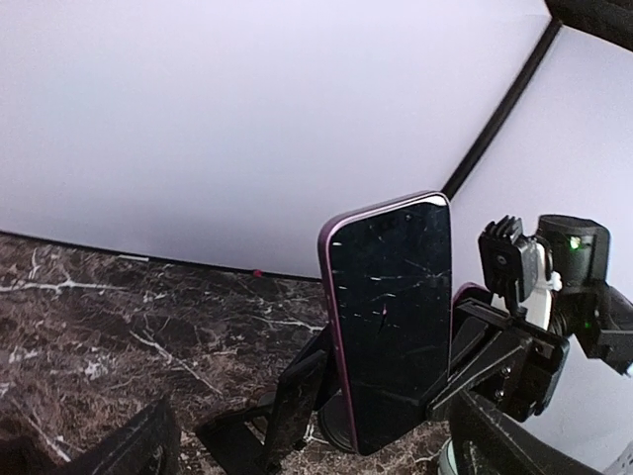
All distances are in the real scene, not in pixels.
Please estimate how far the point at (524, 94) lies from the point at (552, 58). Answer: 137 mm
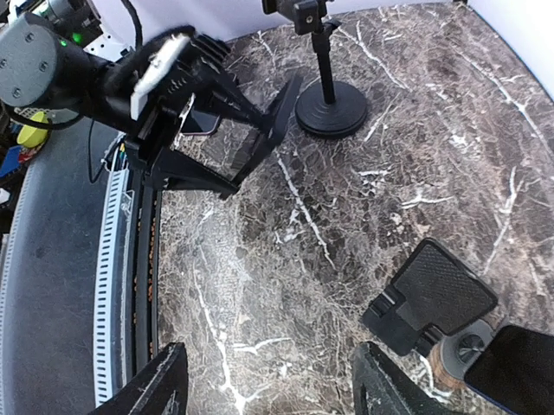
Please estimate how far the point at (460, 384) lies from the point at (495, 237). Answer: 182 mm
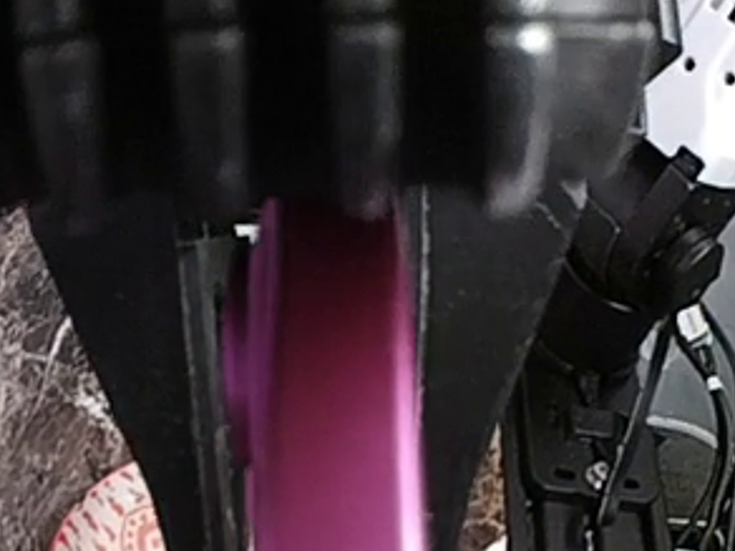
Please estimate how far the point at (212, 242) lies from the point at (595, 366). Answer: 356 mm
